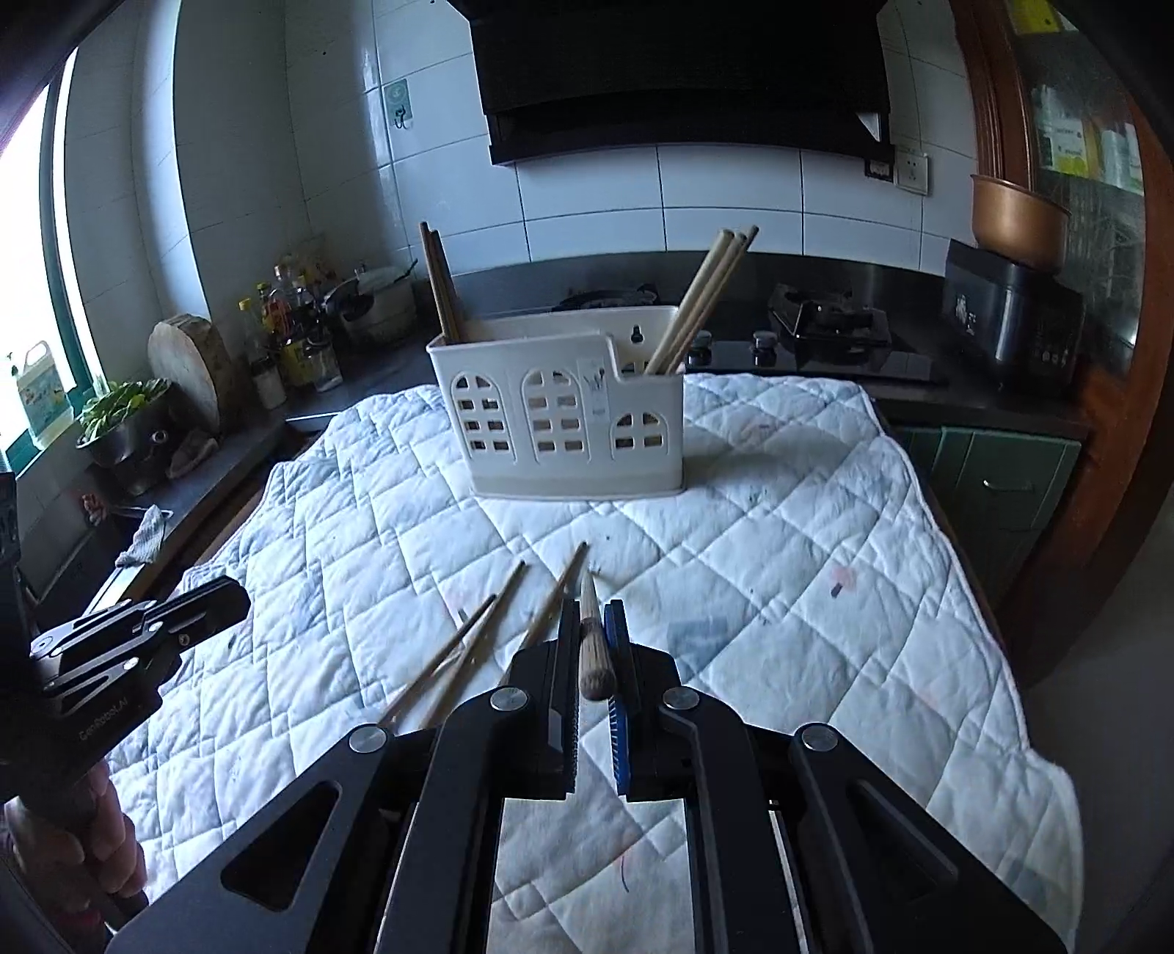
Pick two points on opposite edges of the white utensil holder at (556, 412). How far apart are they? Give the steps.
Real size ~ 15.8 cm
Edge pixels: (550, 313), (565, 499)
Size in the image = sqrt((565 - 550)**2 + (499 - 313)**2) = 187 px
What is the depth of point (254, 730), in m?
0.221
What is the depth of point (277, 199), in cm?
81.5
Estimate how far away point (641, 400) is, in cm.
32.5
